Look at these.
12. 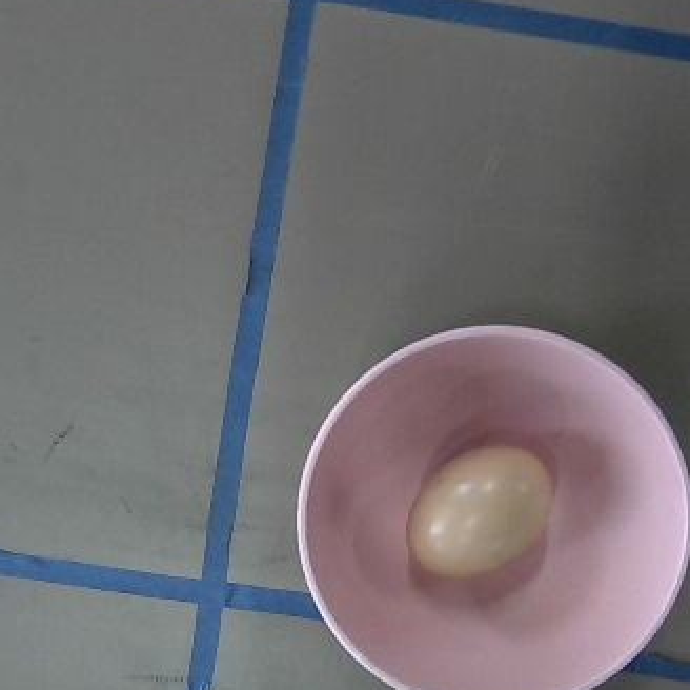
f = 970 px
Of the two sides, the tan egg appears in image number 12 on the right.
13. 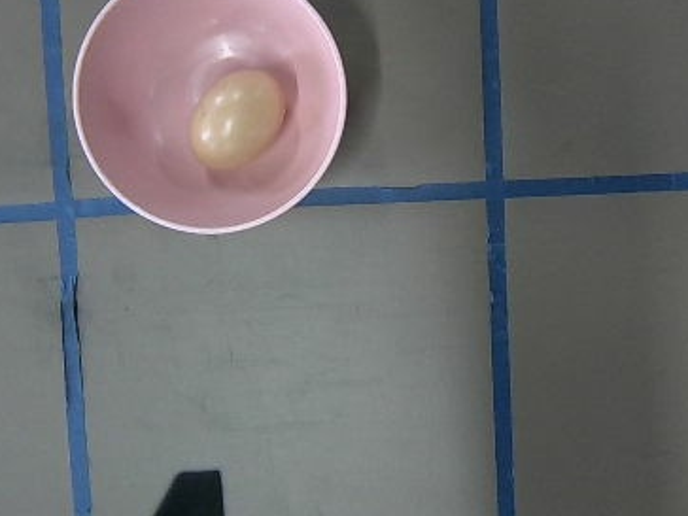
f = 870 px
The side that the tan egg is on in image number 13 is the left.
